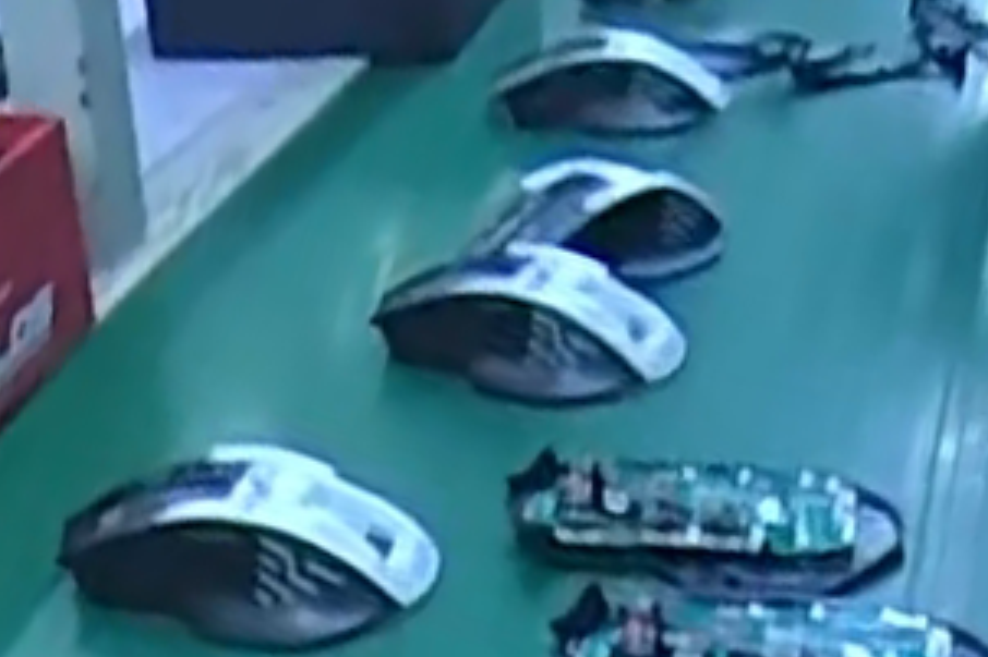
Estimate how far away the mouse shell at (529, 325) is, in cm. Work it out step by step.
Edges: (399, 282), (675, 373)
Physical size: about 10.8 cm
Apparent size = sqrt((675 - 399)^2 + (373 - 282)^2) = 291 px
Focal length: about 2010 px
Depth = focal length * physical size / apparent size = 2010 * 10.8 / 291 = 74.6 cm
